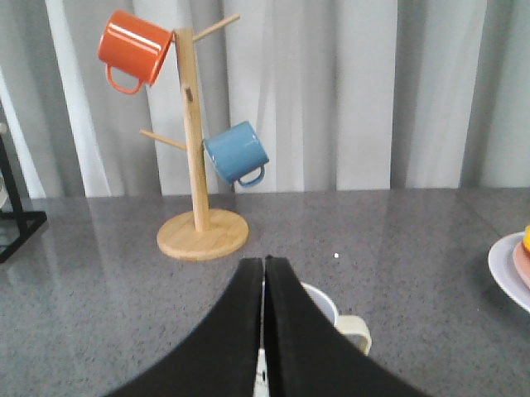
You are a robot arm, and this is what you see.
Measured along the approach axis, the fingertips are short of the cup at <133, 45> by 384mm.
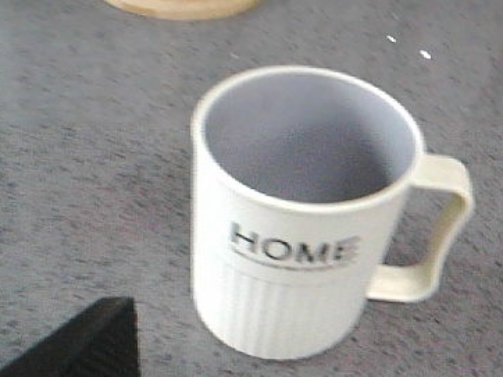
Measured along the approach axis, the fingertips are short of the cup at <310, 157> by 190mm.
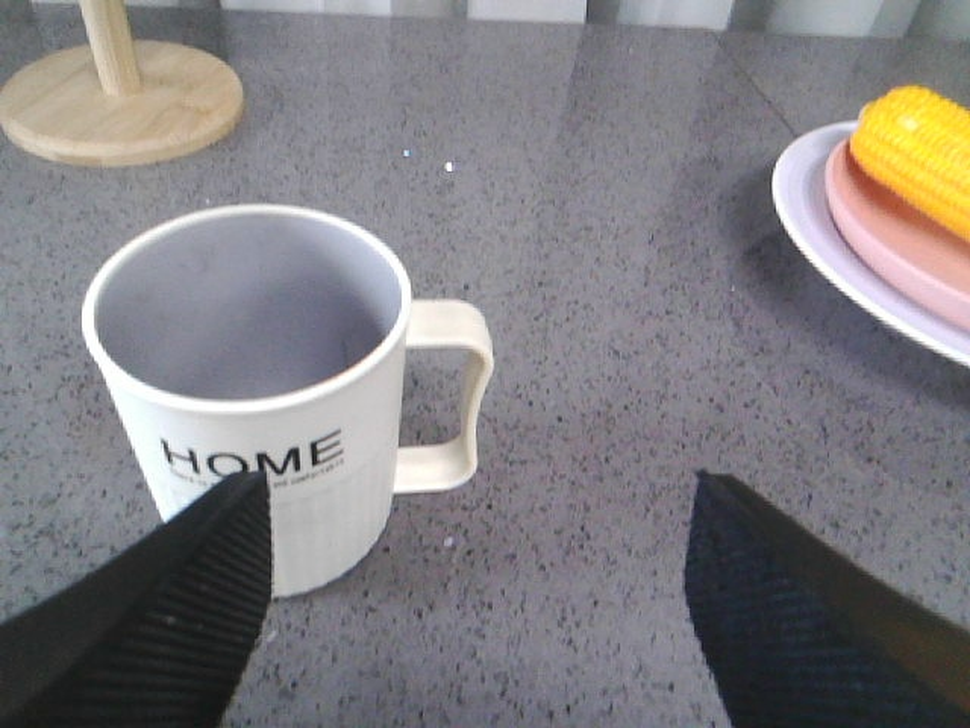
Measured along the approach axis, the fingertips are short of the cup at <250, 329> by 142mm.
